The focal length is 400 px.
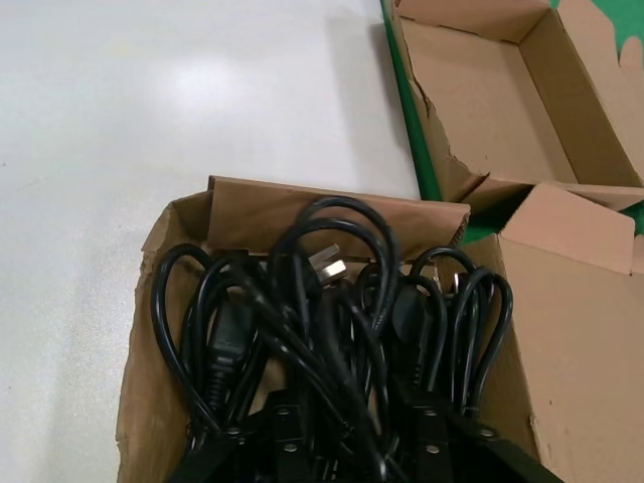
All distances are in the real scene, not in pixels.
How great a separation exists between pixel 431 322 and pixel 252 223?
12.3 centimetres

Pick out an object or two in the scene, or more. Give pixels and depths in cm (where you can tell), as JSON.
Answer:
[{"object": "cords", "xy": [303, 303]}, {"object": "box", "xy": [300, 203], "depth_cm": 23.0}]

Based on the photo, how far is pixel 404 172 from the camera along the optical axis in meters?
0.338

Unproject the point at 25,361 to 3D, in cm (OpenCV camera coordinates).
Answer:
(-15.6, 6.1, 20.3)

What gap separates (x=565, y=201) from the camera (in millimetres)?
297

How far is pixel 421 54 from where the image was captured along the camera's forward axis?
1.330 feet

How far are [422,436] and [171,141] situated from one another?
258mm

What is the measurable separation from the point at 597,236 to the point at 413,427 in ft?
0.938

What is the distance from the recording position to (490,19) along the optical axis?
1.429 ft

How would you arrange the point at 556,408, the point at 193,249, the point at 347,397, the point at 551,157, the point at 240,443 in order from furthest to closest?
the point at 551,157, the point at 556,408, the point at 193,249, the point at 347,397, the point at 240,443

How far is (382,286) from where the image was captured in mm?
218

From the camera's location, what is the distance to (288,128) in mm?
322

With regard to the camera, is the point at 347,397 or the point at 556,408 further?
the point at 556,408

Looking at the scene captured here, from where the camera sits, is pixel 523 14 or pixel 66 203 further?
pixel 523 14

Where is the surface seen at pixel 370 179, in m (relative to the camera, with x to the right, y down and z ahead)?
(0.038, -0.053, 0.324)

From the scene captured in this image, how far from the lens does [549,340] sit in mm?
270

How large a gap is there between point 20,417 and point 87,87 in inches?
8.71

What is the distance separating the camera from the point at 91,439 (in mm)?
199
